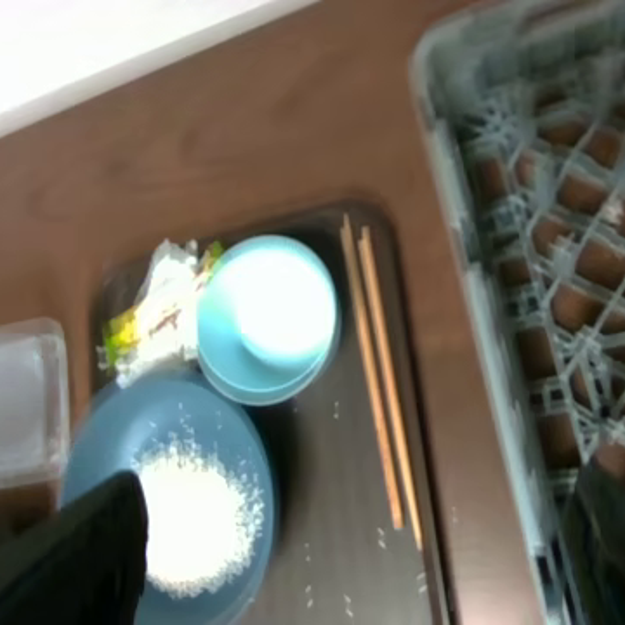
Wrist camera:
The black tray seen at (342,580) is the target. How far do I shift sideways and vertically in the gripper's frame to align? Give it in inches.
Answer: left 0.2, down 11.5
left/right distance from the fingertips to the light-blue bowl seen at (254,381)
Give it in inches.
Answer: left 3.0
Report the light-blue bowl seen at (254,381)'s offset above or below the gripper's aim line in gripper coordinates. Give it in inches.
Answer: down 6.5
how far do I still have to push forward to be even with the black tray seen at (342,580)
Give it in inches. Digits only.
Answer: 9.0
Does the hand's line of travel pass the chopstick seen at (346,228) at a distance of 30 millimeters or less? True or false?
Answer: False
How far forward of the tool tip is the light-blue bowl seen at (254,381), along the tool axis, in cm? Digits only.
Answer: 30.9
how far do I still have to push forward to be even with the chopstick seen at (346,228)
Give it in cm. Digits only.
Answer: 38.3
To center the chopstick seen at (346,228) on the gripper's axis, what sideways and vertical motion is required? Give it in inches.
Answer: left 0.1, down 2.4
